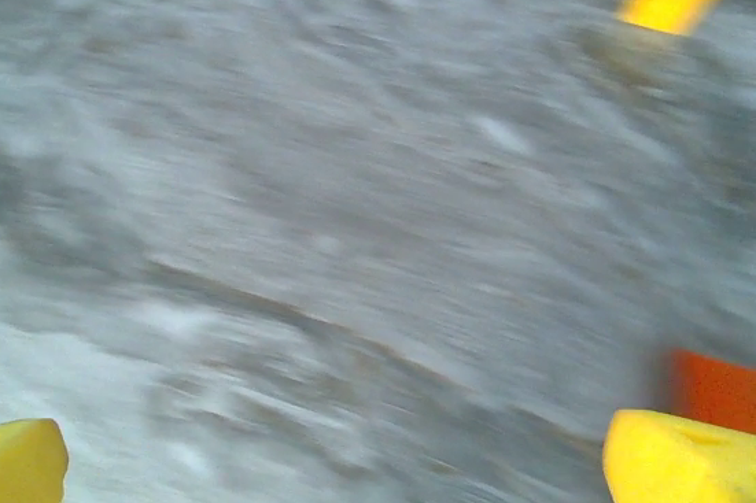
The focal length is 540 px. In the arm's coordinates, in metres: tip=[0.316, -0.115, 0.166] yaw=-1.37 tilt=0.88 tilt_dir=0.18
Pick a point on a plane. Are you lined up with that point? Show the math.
Plane: at (712, 388)
Going straight down, the gripper lands at: (321, 471)
Gap right in the picture ≈ 0.175 m
Gap up in the picture ≈ 0.034 m
Picture right, in the arm's axes = (cos(yaw), sin(yaw)) = (cos(-1.37), sin(-1.37)) = (0.199, -0.980)
Picture up, in the arm's axes = (-sin(yaw), cos(yaw)) = (0.980, 0.199)
Move = gap right * picture right + gap up * picture up = 0.175 * (0.199, -0.980) + 0.034 * (0.980, 0.199) = (0.068, -0.165) m
New position = tip + move = (0.316, -0.115) + (0.068, -0.165) = (0.384, -0.280) m
Distance to move = sqrt(0.068^2 + (-0.165)^2) = 0.178 m
Lined up (within 0.02 m)? 0.178 >= 0.02, so no
